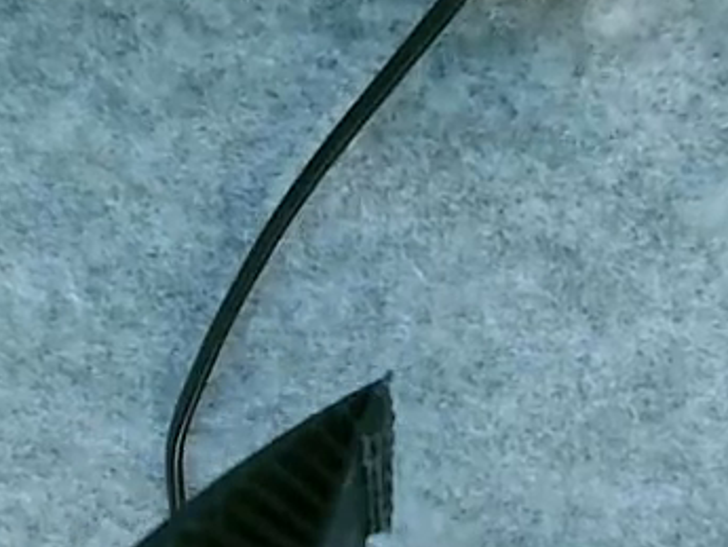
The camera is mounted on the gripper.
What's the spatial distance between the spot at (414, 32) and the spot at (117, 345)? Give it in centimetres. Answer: approx. 8.4cm
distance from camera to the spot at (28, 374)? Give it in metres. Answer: approx. 0.193m
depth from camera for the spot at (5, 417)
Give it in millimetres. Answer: approx. 198mm
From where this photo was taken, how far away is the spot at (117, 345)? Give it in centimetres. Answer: approx. 18.7cm
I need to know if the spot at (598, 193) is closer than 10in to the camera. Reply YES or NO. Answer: YES
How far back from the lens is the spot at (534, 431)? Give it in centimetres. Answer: approx. 17.9cm
